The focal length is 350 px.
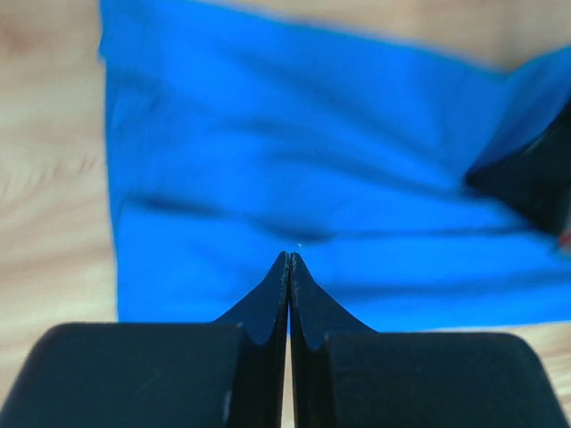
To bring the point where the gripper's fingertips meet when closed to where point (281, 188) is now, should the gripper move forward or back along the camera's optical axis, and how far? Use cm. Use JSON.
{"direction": "forward", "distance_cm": 11.0}

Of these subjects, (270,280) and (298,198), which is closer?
(270,280)

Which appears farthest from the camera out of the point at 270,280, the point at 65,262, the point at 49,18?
the point at 65,262

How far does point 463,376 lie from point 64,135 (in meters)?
0.28

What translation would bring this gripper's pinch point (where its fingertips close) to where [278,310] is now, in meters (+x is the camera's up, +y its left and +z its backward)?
(-0.003, 0.002, 0.062)

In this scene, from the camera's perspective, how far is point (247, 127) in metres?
0.25

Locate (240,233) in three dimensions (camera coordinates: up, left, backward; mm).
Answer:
(-13, 38, -263)

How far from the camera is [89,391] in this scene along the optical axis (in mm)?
30

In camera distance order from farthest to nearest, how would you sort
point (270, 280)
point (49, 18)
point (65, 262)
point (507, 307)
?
1. point (507, 307)
2. point (65, 262)
3. point (49, 18)
4. point (270, 280)

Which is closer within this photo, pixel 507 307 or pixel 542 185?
pixel 542 185

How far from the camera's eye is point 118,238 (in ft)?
0.85

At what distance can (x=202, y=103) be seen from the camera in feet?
0.78

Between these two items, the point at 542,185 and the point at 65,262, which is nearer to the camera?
the point at 542,185

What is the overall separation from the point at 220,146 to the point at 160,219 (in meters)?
0.07

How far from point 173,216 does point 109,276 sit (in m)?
0.07

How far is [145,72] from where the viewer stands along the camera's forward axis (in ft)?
0.76

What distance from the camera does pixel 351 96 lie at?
0.805 feet

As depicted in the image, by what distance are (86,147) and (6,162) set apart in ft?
0.18

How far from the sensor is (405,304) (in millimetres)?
295

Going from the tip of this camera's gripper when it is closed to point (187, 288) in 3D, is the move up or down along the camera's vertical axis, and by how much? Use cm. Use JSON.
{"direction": "down", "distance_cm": 3.6}

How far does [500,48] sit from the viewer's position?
24.6 centimetres

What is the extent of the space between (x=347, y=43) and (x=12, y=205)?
263 mm

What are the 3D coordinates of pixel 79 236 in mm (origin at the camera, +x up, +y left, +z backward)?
(-15, 158, -257)

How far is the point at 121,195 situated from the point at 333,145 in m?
0.16

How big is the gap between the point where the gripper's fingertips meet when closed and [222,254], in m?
0.13

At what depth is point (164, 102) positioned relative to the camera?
0.24m

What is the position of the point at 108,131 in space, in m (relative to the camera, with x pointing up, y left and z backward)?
(0.059, 0.126, -0.238)
